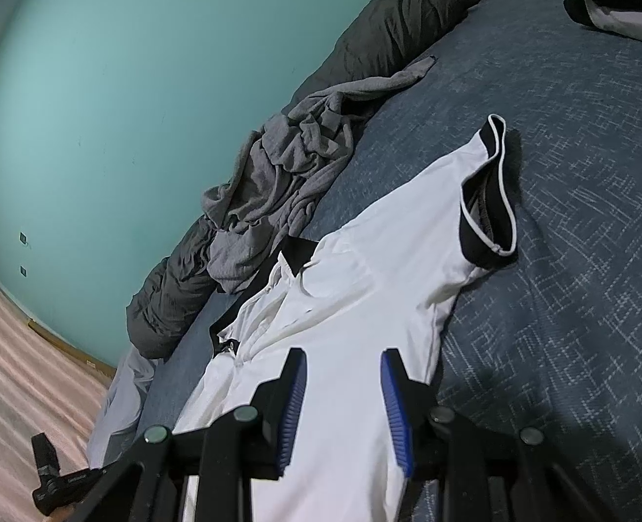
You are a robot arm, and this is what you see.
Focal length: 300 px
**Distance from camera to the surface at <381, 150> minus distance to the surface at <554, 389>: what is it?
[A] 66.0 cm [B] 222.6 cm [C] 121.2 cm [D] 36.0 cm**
D

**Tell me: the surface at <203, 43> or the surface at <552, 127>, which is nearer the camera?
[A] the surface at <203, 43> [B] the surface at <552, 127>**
B

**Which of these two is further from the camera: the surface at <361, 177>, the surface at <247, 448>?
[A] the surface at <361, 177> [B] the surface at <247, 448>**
A

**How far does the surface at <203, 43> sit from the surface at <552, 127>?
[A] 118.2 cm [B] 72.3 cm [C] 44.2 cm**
A

